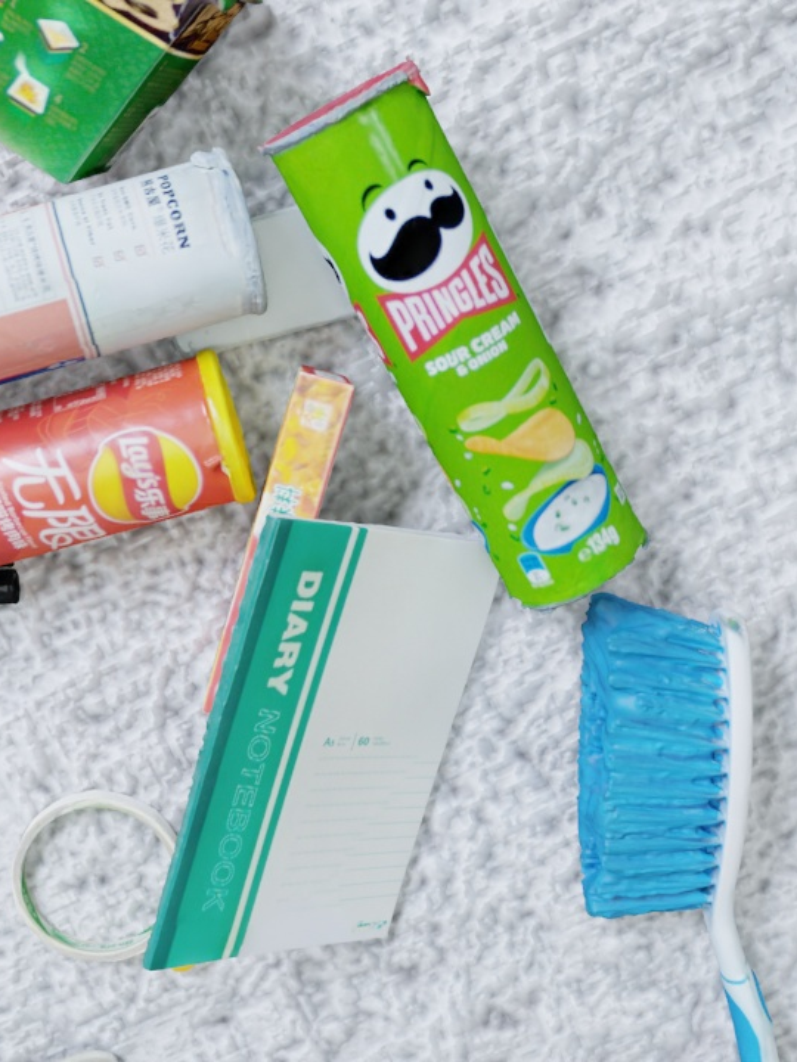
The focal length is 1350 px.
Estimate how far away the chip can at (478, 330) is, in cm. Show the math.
Opposite edges: (334, 98), (602, 584)
Actual size across the view: about 24.0 cm
Apparent size = sqrt((602 - 334)^2 + (584 - 98)^2) = 555 px
Distance from the camera = focal length * actual size / apparent size = 1350 * 24.0 / 555 = 58.4 cm
